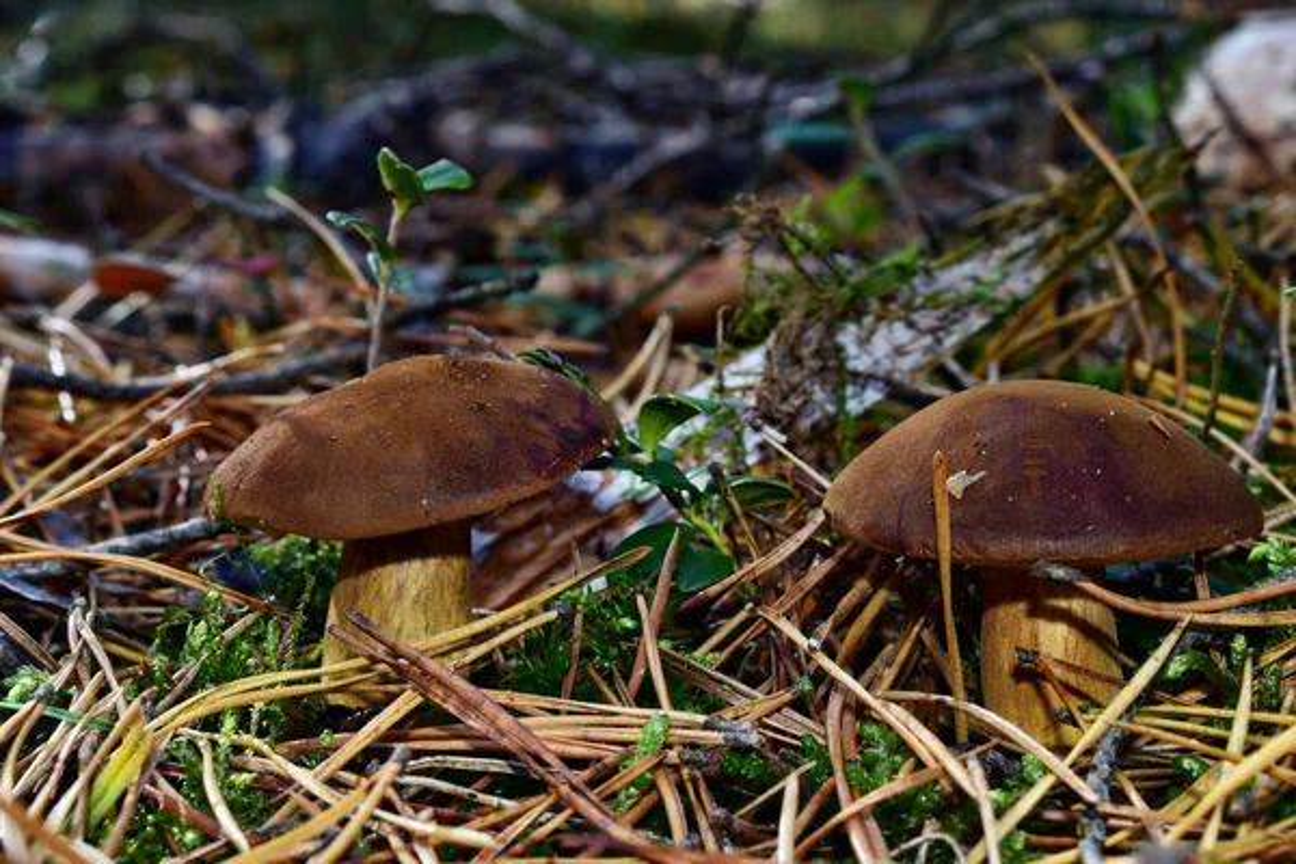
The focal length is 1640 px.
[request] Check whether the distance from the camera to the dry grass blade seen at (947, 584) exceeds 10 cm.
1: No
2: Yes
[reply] 2: Yes
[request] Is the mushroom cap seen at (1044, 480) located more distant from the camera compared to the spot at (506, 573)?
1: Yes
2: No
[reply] 2: No
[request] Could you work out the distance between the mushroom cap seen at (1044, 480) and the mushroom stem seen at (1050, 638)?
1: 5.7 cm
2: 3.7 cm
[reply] 2: 3.7 cm
